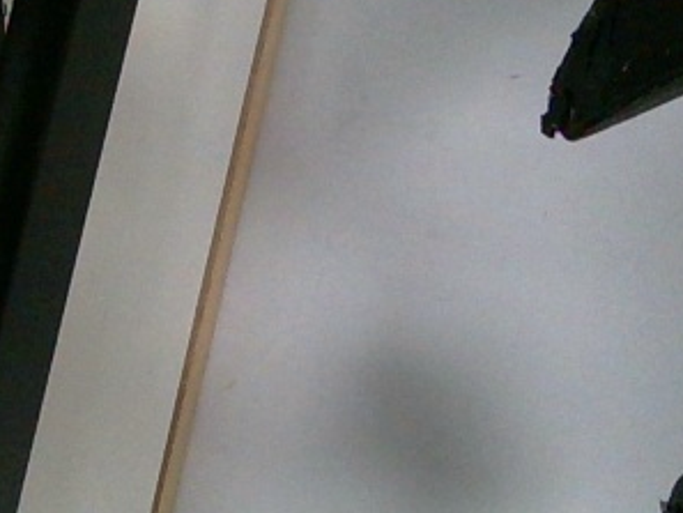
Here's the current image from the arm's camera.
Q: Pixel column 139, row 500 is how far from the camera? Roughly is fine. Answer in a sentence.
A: From where the picture was taken, pixel column 139, row 500 is about 22 cm away.
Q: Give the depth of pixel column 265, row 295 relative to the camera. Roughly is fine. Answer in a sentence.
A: The camera is separated from pixel column 265, row 295 by 25 cm.
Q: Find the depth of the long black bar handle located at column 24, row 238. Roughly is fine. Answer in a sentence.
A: The camera is separated from the long black bar handle located at column 24, row 238 by 8 cm.
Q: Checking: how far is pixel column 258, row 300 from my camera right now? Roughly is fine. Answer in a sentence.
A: The depth at pixel column 258, row 300 is 25 cm.
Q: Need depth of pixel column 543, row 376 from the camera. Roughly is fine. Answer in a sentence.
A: Along the camera's viewing axis, pixel column 543, row 376 is 24 cm out.
